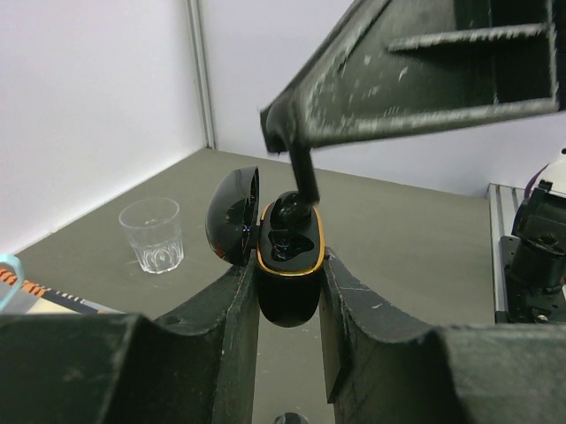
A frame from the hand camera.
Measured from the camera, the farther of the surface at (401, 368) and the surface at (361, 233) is the surface at (361, 233).
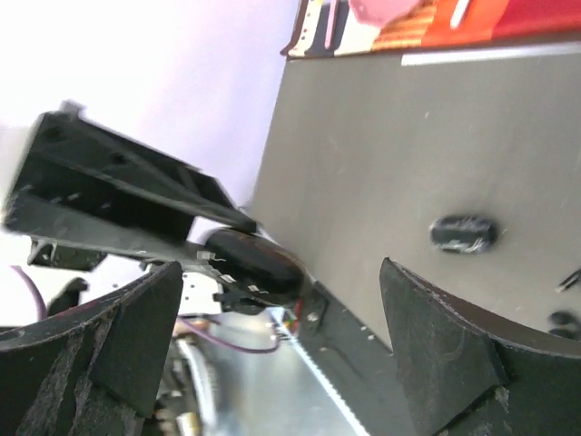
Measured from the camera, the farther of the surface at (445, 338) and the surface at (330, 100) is the surface at (330, 100).
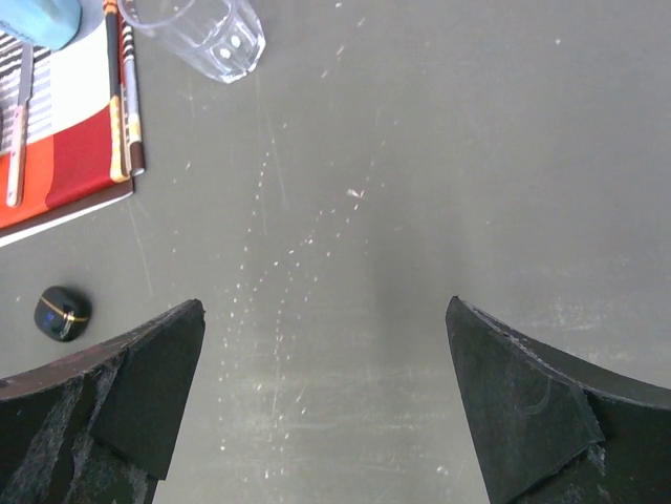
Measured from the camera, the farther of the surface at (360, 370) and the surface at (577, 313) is the surface at (360, 370).
